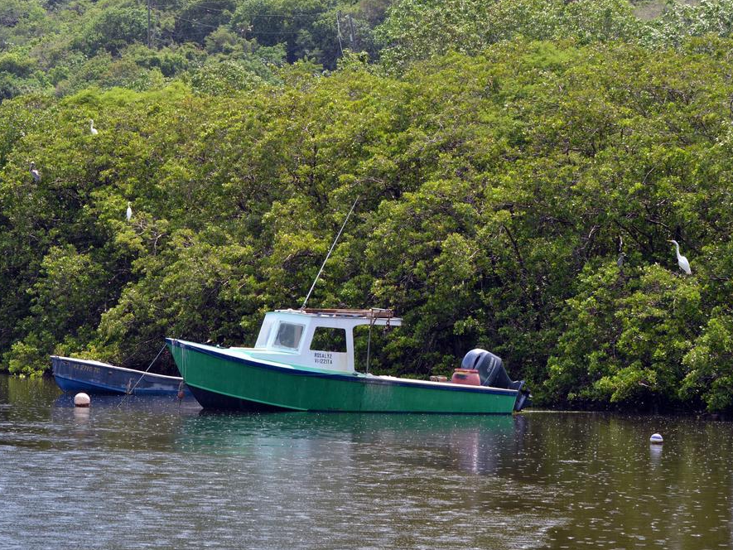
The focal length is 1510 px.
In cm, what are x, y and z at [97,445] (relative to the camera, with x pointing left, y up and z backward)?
(630, -398, -3528)

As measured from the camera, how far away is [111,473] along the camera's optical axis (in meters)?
29.8

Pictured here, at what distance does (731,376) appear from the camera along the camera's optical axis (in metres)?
45.1

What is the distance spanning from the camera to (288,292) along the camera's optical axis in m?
56.1

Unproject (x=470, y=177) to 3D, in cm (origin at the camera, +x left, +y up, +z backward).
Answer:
(-367, 343, -5312)

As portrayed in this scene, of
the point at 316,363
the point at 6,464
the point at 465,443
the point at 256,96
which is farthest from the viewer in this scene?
the point at 256,96

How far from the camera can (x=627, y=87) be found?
52.5 m

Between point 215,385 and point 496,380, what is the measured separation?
8.57 metres

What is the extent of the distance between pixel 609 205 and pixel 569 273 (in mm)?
2969

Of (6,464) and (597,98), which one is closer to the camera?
(6,464)

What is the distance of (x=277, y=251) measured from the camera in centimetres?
5568

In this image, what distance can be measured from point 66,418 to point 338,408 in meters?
8.00

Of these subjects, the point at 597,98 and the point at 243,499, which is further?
the point at 597,98

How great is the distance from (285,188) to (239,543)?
38.9 meters

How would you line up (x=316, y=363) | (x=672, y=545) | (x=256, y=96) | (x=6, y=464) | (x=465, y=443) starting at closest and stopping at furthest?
(x=672, y=545)
(x=6, y=464)
(x=465, y=443)
(x=316, y=363)
(x=256, y=96)

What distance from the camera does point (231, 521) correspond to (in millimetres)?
24245

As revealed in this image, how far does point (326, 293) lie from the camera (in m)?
55.5

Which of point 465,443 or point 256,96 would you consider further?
point 256,96

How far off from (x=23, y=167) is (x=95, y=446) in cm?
3825

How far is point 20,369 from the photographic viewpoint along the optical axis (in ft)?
223

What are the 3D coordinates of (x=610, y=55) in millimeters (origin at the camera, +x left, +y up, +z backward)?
(-9297, 8402, -57653)

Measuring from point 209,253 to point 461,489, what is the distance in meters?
31.9

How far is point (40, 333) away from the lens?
6801 cm
